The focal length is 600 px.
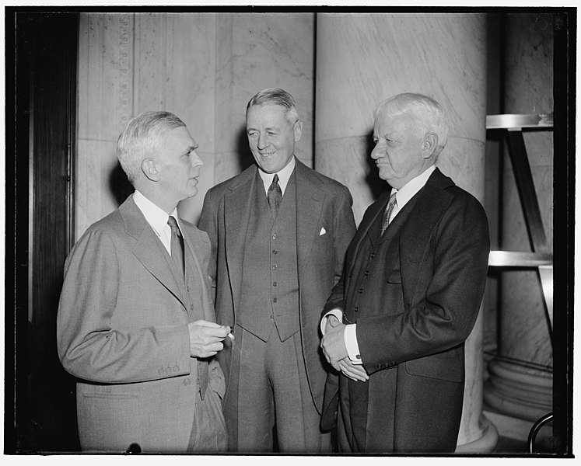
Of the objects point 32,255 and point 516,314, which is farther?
point 516,314

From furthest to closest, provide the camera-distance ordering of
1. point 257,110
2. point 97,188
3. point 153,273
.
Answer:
point 97,188
point 257,110
point 153,273

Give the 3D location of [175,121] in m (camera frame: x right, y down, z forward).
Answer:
(-0.43, -0.42, 2.26)

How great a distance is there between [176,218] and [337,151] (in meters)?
1.12

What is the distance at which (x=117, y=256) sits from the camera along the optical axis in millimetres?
2086

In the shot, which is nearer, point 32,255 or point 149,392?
point 149,392

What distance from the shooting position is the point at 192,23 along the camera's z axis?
11.3ft

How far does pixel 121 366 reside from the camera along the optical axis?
2092 mm

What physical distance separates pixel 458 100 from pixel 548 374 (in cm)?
182

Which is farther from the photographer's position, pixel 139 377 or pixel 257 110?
pixel 257 110

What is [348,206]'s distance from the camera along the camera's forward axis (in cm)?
271

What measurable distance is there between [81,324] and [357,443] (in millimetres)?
1183

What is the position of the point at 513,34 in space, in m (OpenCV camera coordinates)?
(1.20, -1.07, 3.22)

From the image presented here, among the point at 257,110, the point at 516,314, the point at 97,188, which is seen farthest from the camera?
the point at 516,314

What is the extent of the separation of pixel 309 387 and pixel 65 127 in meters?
1.74

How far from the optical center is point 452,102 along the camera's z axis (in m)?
2.91

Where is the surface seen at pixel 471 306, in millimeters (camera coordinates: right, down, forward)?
(652, 264, 2148)

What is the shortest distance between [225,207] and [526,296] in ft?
8.12

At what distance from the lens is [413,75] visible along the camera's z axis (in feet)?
9.50

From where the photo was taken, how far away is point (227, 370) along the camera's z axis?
2654 mm

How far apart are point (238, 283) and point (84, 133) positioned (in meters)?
1.23

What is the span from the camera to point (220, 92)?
3578 millimetres

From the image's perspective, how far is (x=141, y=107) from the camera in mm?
3295
